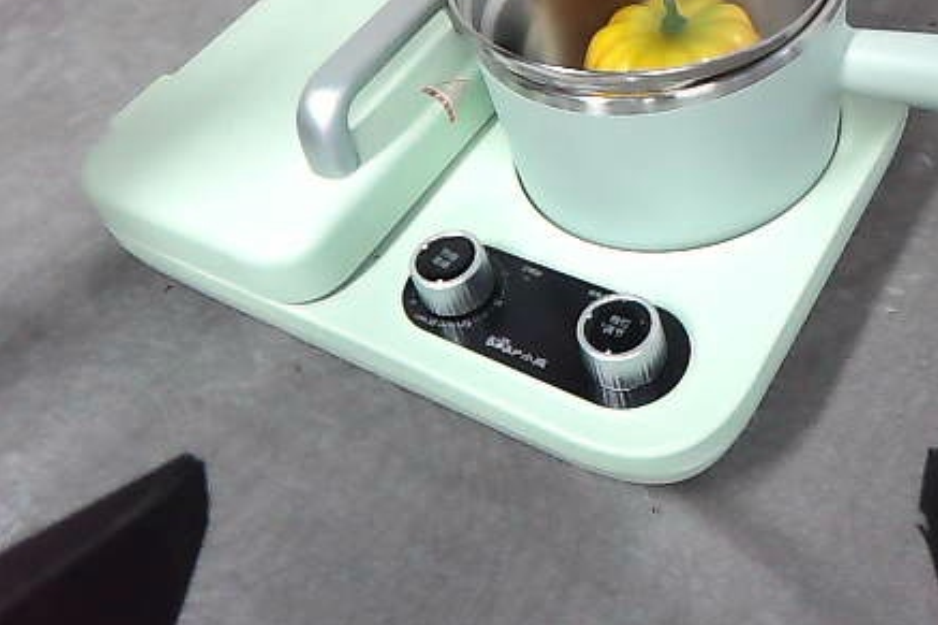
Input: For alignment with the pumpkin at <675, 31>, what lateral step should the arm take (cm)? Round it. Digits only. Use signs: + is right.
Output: 5
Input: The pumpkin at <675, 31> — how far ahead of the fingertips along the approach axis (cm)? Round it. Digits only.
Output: 33
